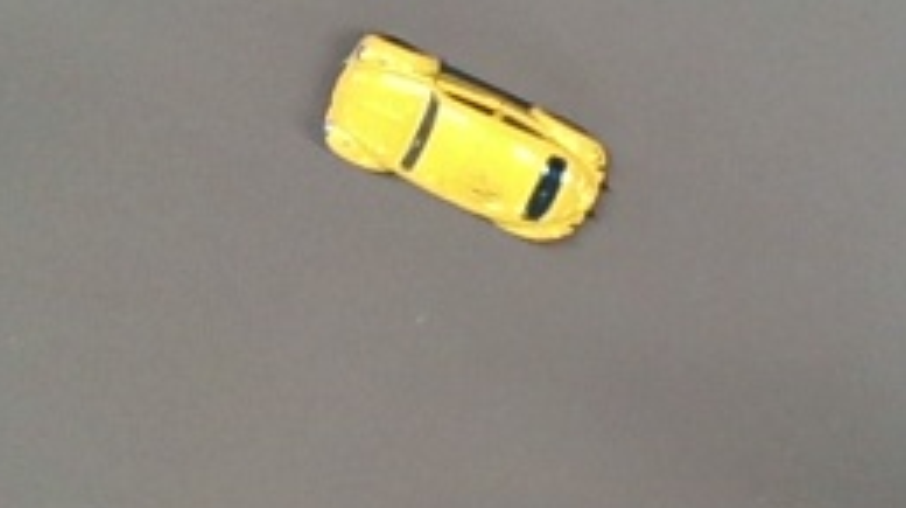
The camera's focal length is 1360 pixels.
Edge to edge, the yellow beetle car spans 0.046 m.
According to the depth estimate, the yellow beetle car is 0.496 m from the camera.
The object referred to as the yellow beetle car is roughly 0.107 m long.
